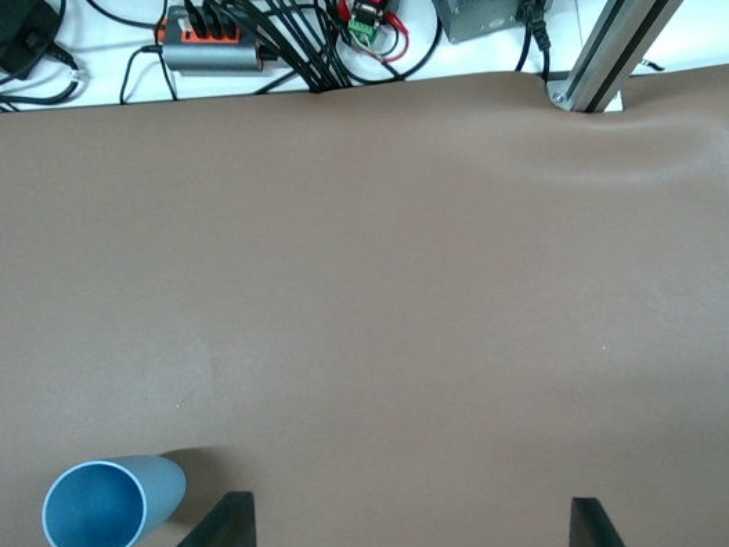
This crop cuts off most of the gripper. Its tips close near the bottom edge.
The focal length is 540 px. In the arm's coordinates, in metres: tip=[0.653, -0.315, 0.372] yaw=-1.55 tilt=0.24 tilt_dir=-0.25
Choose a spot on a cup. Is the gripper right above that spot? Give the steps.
Cup: pixel (103, 504)
Where the gripper would land: (414, 439)
Offset right in the image ≈ -0.280 m
Offset up in the image ≈ -0.051 m
Image right, in the arm's axes = (cos(yaw), sin(yaw)) = (cos(-1.55), sin(-1.55)) = (0.021, -1.000)
Image up, in the arm's axes = (-sin(yaw), cos(yaw)) = (1.000, 0.021)
Move = offset right × image right + offset up × image up = -0.280 × (0.021, -1.000) + (-0.051) × (1.000, 0.021) = (-0.057, 0.279) m
Goal = tip + move = (0.653, -0.315) + (-0.057, 0.279) = (0.596, -0.036) m
Distance to move = √((-0.057)² + 0.279²) = 0.285 m
Lined up (within 0.02 m)? 0.285 ≥ 0.02, so no
